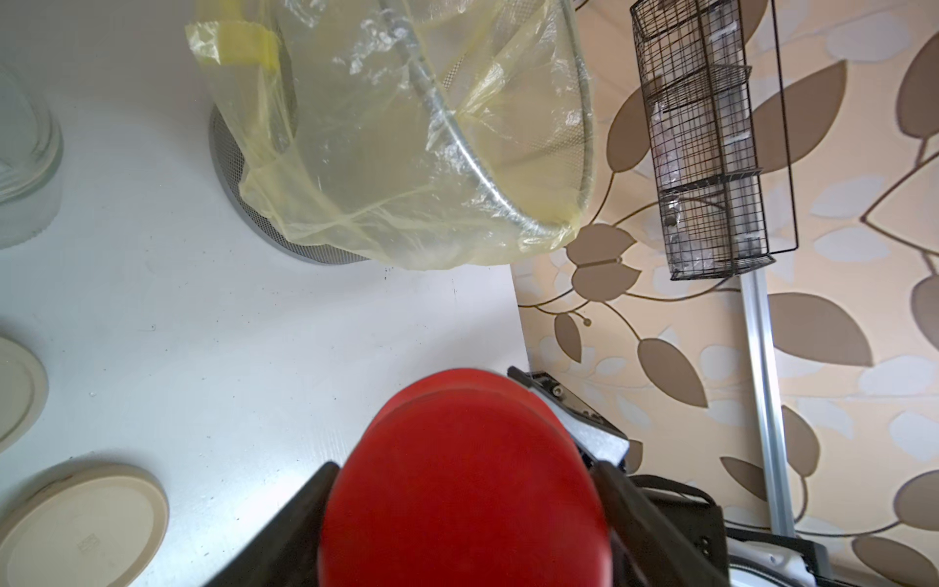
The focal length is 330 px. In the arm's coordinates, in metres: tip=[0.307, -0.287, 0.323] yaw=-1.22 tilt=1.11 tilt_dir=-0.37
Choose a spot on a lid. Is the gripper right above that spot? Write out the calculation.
Lid: at (86, 532)
Where the gripper would land: (175, 423)
Gap right in the picture ≈ -0.035 m
Gap up in the picture ≈ -0.065 m
Picture right, in the arm's axes = (cos(yaw), sin(yaw)) = (cos(-1.22), sin(-1.22)) = (0.344, -0.939)
Picture up, in the arm's axes = (-sin(yaw), cos(yaw)) = (0.939, 0.344)
Move = gap right * picture right + gap up * picture up = -0.035 * (0.344, -0.939) + (-0.065) * (0.939, 0.344) = (-0.073, 0.011) m
Goal = tip + move = (0.307, -0.287) + (-0.073, 0.011) = (0.234, -0.276) m
Distance to move = sqrt((-0.073)^2 + 0.011^2) = 0.074 m
Lined up (within 0.02 m)? 0.074 >= 0.02, so no
